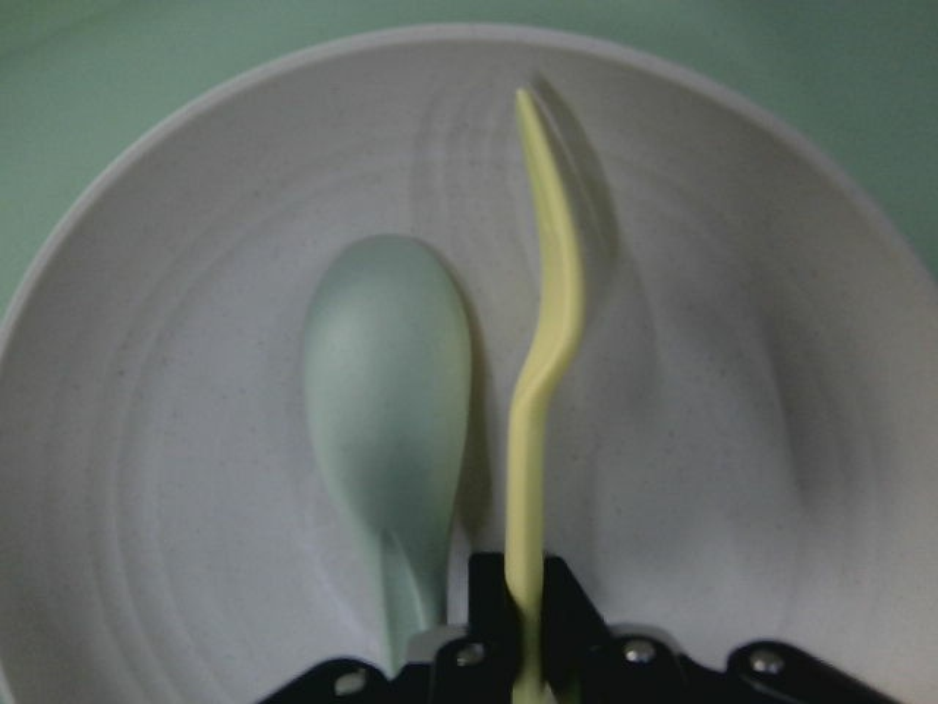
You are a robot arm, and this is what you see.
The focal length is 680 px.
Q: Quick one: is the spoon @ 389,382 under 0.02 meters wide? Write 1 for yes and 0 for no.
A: 0
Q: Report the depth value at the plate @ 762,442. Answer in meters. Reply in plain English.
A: The plate @ 762,442 is at a depth of 0.147 meters.
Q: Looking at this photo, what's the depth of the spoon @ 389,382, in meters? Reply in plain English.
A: The camera is separated from the spoon @ 389,382 by 0.146 meters.
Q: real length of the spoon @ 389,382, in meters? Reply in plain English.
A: Lengthwise, the spoon @ 389,382 comes in at around 0.097 meters.
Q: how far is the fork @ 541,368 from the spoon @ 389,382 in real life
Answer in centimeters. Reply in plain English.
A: Measured in 3D, the distance from the spoon @ 389,382 to the fork @ 541,368 is 3.3 centimeters.
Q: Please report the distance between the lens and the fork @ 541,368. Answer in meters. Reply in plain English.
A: Seen from the camera, the fork @ 541,368 lies at a depth of 0.146 meters.
